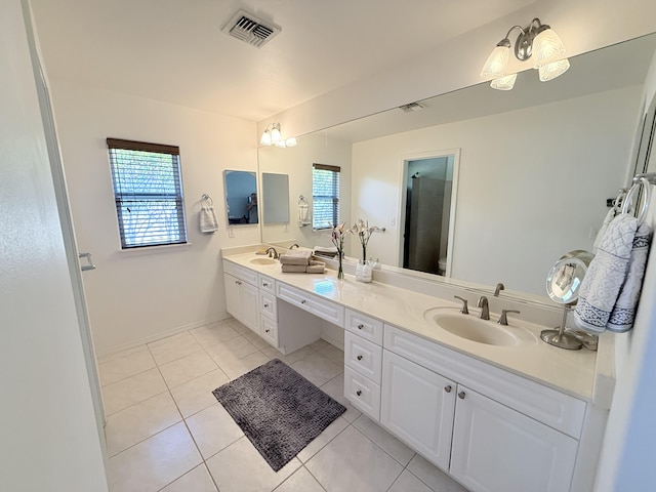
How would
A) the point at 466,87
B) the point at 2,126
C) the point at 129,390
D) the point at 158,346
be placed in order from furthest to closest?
the point at 158,346 > the point at 129,390 > the point at 466,87 > the point at 2,126

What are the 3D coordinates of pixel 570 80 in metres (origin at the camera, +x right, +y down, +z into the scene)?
(1.21, -0.82, 1.31)

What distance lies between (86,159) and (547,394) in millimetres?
3380

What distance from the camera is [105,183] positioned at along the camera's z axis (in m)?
2.32

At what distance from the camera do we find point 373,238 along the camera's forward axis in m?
2.27

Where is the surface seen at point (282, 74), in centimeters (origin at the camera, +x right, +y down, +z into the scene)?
(-35, -131, 201)

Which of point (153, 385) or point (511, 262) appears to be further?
point (153, 385)

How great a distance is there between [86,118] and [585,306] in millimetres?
3346

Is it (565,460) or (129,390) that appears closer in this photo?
(565,460)

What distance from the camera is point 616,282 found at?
2.35 feet

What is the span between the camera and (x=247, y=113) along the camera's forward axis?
9.50 feet

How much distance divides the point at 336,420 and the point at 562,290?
5.03ft

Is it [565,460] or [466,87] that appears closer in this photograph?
[565,460]

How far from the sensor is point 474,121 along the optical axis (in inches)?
66.1

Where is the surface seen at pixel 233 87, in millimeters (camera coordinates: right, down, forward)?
(-807, -1348, 2238)

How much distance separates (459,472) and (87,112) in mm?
3557

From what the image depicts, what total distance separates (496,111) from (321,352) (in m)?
2.37

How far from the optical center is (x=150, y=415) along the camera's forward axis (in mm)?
1834

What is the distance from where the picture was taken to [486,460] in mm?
1187

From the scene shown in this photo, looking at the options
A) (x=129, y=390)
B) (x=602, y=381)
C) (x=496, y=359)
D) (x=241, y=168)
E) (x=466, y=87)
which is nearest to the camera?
(x=602, y=381)

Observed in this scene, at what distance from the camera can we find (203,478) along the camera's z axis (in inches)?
55.9

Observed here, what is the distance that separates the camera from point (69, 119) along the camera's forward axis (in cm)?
212

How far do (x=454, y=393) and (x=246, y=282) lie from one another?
211 centimetres
